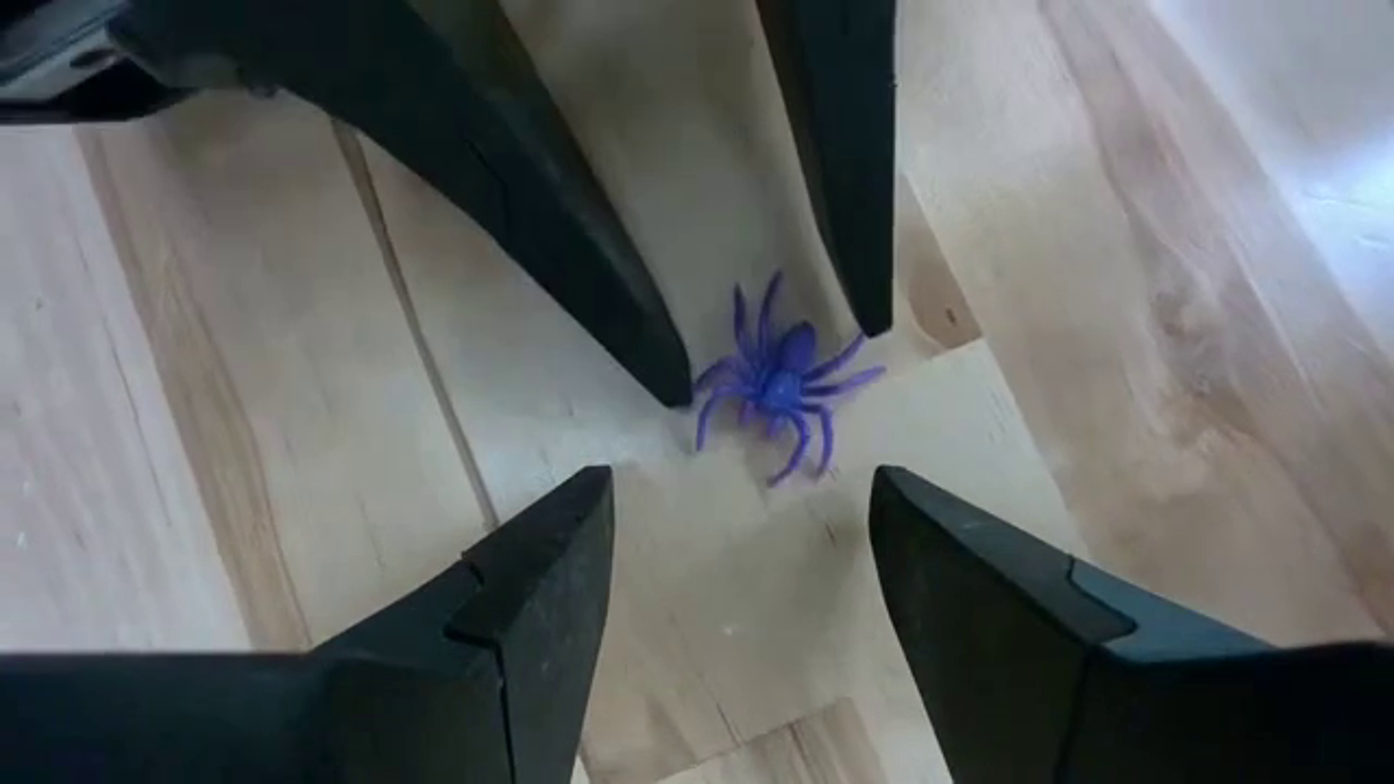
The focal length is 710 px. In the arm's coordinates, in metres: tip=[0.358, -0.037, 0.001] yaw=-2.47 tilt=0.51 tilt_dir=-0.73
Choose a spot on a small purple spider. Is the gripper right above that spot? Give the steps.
Small purple spider: at (772, 371)
Spot straight below the gripper: (758, 506)
Gap right in the picture ≈ 0.002 m
Gap up in the picture ≈ 0.022 m
Picture right, in the arm's axes = (cos(yaw), sin(yaw)) = (cos(-2.47), sin(-2.47)) = (-0.783, -0.622)
Picture up, in the arm's axes = (-sin(yaw), cos(yaw)) = (0.622, -0.783)
Move = gap right · picture right + gap up · picture up = 0.002 · (-0.783, -0.622) + 0.022 · (0.622, -0.783) = (0.012, -0.018) m
Target = tip + move = (0.358, -0.037) + (0.012, -0.018) = (0.370, -0.055) m
Length of the move = √(0.012² + (-0.018)²) = 0.022 m
Lined up (within 0.02 m)? 0.022 ≥ 0.02, so no
